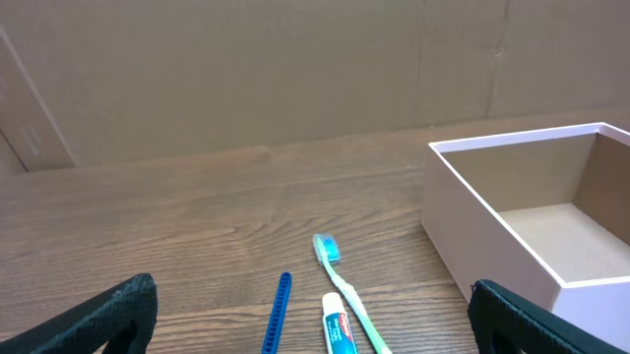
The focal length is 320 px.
- How far to go forward till I'm level with the toothpaste tube at (338, 332)? No need to be exact.
- 0.09 m from the fingertips.
- Report fingertip-to-toothbrush at (327, 250) range. No need to be exact.
- The toothbrush at (327, 250) is 0.24 m away.
- Compute the x-y correction (end-effector frame, no approach) needed to point the gripper at the toothpaste tube at (338, 332). No need to be exact.
- Jog 0.02 m to the right and 0.14 m down.
